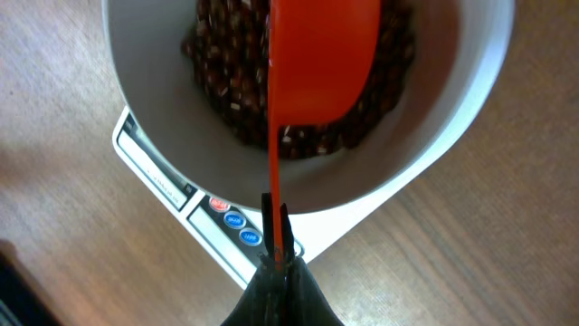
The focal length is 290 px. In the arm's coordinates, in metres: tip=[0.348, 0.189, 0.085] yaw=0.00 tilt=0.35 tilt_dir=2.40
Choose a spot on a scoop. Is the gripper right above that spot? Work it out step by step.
Scoop: pixel (322, 30)
Going straight down, the gripper lands at: (326, 190)
Error right in the image ≈ 0.006 m
Error up in the image ≈ 0.077 m
Image right, in the arm's axes = (cos(yaw), sin(yaw)) = (cos(0.00), sin(0.00)) = (1.000, 0.000)
Image up, in the arm's axes = (-sin(yaw), cos(yaw)) = (0.000, 1.000)
Move = error right × image right + error up × image up = 0.006 × (1.000, 0.000) + 0.077 × (0.000, 1.000) = (0.006, 0.077) m
Target = tip + move = (0.348, 0.189) + (0.006, 0.077) = (0.354, 0.266) m
Distance to move = √(0.006² + 0.077²) = 0.077 m
Lined up (within 0.02 m)? 0.077 ≥ 0.02, so no
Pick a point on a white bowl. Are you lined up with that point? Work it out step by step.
White bowl: pixel (327, 189)
Going straight down, the gripper lands at: (326, 190)
Error right in the image ≈ 0.008 m
Error up in the image ≈ 0.019 m
Image right, in the arm's axes = (cos(yaw), sin(yaw)) = (cos(0.00), sin(0.00)) = (1.000, 0.000)
Image up, in the arm's axes = (-sin(yaw), cos(yaw)) = (0.000, 1.000)
Move = error right × image right + error up × image up = 0.008 × (1.000, 0.000) + 0.019 × (0.000, 1.000) = (0.008, 0.019) m
Target = tip + move = (0.348, 0.189) + (0.008, 0.019) = (0.356, 0.208) m
Distance to move = √(0.008² + 0.019²) = 0.021 m
Lined up (within 0.02 m)? 0.021 ≥ 0.02, so no
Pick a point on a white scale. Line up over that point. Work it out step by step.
White scale: pixel (223, 225)
Going straight down, the gripper lands at: (326, 190)
Error right in the image ≈ -0.064 m
Error up in the image ≈ -0.025 m
Image right, in the arm's axes = (cos(yaw), sin(yaw)) = (cos(0.00), sin(0.00)) = (1.000, 0.000)
Image up, in the arm's axes = (-sin(yaw), cos(yaw)) = (0.000, 1.000)
Move = error right × image right + error up × image up = -0.064 × (1.000, 0.000) + (-0.025) × (0.000, 1.000) = (-0.064, -0.025) m
Target = tip + move = (0.348, 0.189) + (-0.064, -0.025) = (0.284, 0.164) m
Distance to move = √((-0.064)² + (-0.025)²) = 0.069 m
Lined up before moving (within 0.02 m)? 0.069 ≥ 0.02, so no
